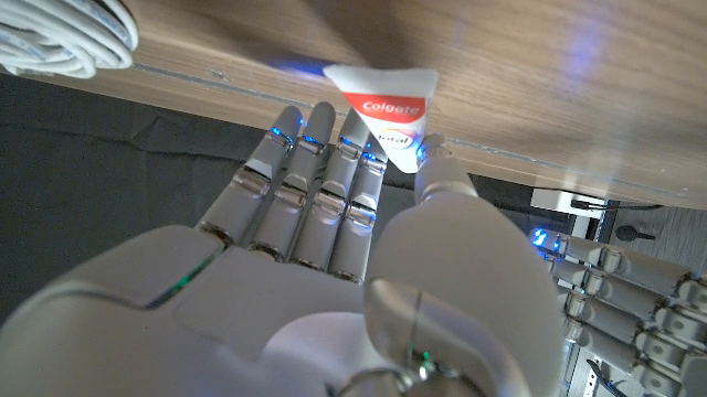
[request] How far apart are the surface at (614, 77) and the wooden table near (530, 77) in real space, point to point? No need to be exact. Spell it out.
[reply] Thirty millimetres
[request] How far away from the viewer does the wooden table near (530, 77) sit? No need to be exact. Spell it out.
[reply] One hundred sixteen millimetres
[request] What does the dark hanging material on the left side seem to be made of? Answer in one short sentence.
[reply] It seems to be made of fabric.
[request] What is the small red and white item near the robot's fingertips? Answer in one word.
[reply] Toothpaste
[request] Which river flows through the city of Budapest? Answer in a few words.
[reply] The Danube
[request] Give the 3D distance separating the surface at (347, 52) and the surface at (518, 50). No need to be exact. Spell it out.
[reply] Seventy-four millimetres
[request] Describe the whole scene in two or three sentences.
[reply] A pale robotic hand reaches toward a wooden surface, with a small red and white Colgate tube at its fingertips. A second robotic hand is visible at the right, and a bundle of white cable sits in the upper left corner. Dark fabric hangs below the edge of the surface.
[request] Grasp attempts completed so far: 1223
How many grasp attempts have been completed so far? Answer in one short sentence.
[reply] 1223 grasp attempts have been completed so far.
